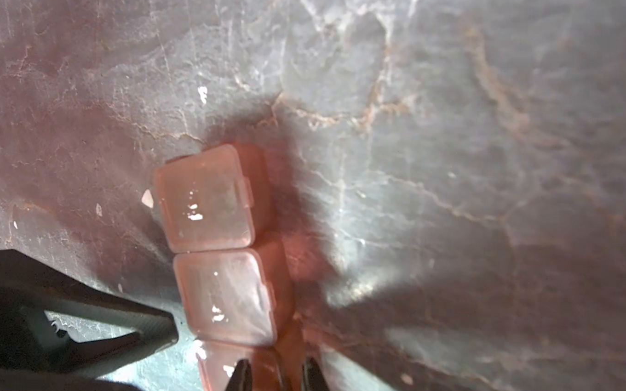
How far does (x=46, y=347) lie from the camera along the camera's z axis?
120 millimetres

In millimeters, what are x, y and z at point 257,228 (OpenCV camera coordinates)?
(-17, 9, 89)

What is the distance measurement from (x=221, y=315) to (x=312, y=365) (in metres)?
0.031

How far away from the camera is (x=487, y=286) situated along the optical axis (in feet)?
0.274

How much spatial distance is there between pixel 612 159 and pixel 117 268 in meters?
0.200

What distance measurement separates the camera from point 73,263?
0.620ft

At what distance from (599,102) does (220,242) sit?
0.092 m

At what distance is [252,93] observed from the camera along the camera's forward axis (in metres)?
0.105

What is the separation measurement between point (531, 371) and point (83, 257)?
223mm

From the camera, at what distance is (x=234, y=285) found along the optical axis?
0.091 meters

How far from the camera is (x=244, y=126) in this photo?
0.108m

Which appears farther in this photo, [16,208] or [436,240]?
[16,208]

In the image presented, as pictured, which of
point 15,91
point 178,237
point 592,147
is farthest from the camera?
point 15,91

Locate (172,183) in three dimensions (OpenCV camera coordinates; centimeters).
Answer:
(-4.6, -0.4, 9.5)

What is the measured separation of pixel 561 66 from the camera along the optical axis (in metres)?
0.071

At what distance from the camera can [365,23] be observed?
8.5 cm

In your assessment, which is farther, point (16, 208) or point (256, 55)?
point (16, 208)

